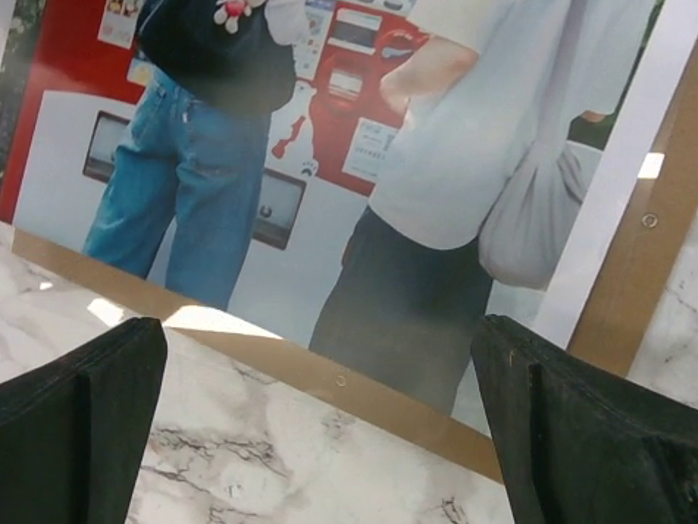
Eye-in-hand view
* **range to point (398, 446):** 0.250 m
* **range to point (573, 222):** 0.212 m
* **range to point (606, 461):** 0.079 m
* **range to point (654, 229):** 0.206 m
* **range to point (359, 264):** 0.244 m
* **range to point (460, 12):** 0.218 m
